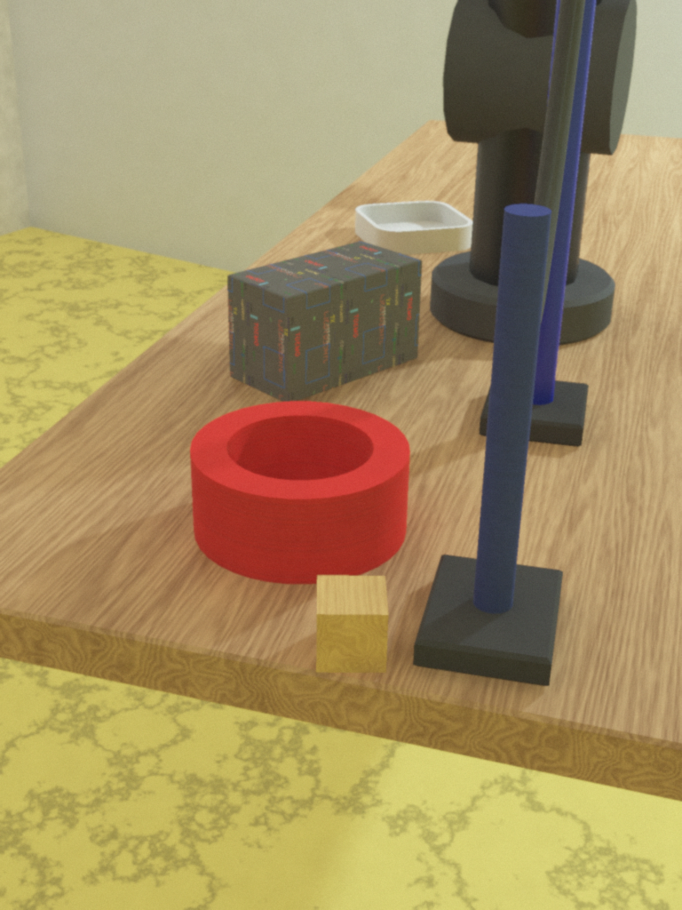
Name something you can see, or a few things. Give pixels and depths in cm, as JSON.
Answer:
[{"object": "tray", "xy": [414, 219], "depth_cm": 115.7}, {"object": "box", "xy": [323, 319], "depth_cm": 76.4}]

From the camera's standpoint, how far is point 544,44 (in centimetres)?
79.1

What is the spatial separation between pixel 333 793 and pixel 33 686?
0.554 metres

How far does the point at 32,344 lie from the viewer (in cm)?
331.5

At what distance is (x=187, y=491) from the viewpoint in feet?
2.166

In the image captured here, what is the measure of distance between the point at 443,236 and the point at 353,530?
0.561m

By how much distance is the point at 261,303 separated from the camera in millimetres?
757

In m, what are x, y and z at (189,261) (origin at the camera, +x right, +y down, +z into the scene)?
(-0.519, -0.662, 4.020)

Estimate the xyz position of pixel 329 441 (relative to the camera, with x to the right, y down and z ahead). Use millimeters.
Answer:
(-6, -8, 643)

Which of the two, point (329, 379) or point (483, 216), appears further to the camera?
point (483, 216)

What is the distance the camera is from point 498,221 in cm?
86.3

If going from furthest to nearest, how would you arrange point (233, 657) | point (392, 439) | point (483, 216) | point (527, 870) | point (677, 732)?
point (527, 870) > point (483, 216) > point (392, 439) > point (233, 657) > point (677, 732)

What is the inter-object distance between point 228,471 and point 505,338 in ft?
0.561

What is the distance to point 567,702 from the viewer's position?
1.637 feet

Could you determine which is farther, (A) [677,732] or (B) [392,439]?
(B) [392,439]

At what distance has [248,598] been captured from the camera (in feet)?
1.855

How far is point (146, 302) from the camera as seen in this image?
3645mm

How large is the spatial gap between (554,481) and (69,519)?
27.5cm
